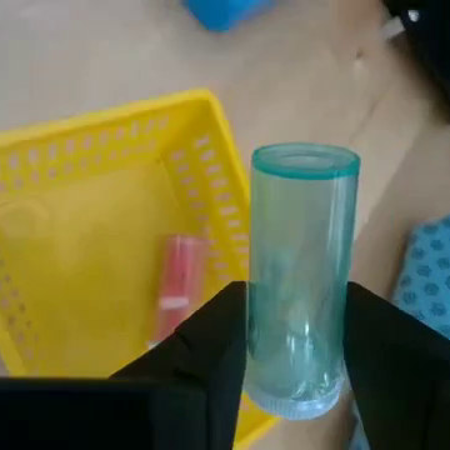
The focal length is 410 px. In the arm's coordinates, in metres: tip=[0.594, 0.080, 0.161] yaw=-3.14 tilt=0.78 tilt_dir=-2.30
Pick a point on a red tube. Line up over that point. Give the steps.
Red tube: at (179, 286)
Spot straight below the gripper: (131, 306)
Error right in the image ≈ 0.015 m
Error up in the image ≈ 0.010 m
Image right, in the arm's axes = (cos(yaw), sin(yaw)) = (cos(-3.14), sin(-3.14)) = (-1.000, -0.002)
Image up, in the arm's axes = (-sin(yaw), cos(yaw)) = (0.002, -1.000)
Move = error right * image right + error up * image up = 0.015 * (-1.000, -0.002) + 0.010 * (0.002, -1.000) = (-0.015, -0.010) m
Goal = tip + move = (0.594, 0.080) + (-0.015, -0.010) = (0.579, 0.070) m
Distance to move = sqrt((-0.015)^2 + (-0.010)^2) = 0.018 m
Lined up already (within 0.02 m)? 0.018 < 0.02, so yes
